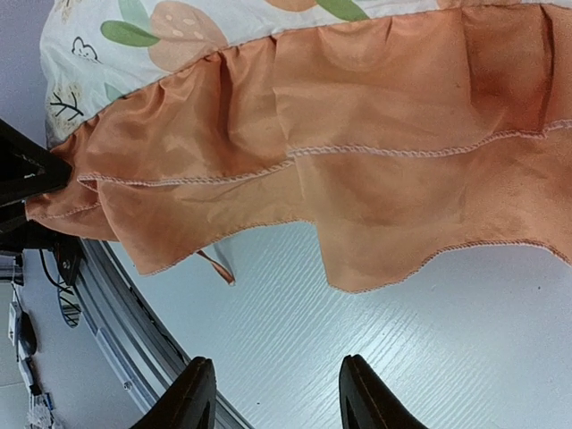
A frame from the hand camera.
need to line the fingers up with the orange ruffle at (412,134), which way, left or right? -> Right.
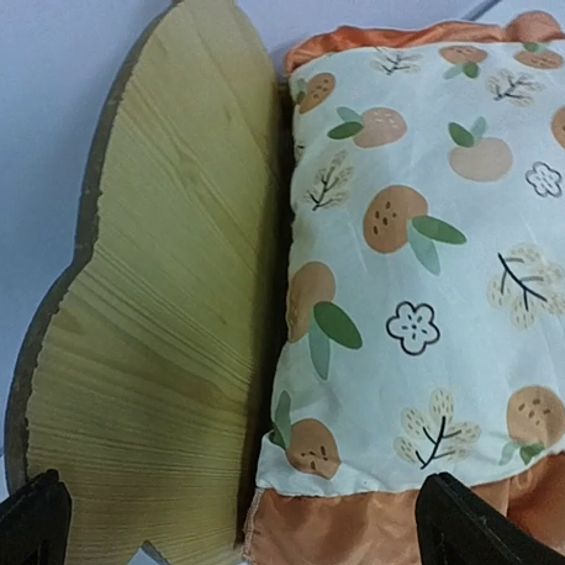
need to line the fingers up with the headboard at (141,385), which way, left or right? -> Left.
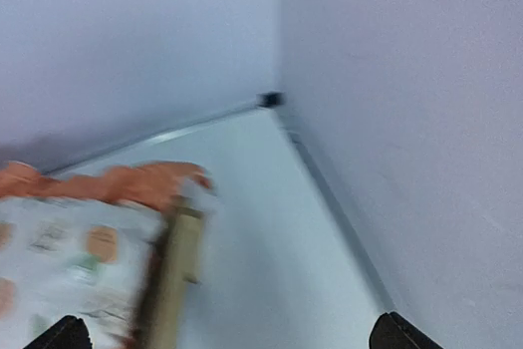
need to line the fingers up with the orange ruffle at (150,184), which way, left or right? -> Left.
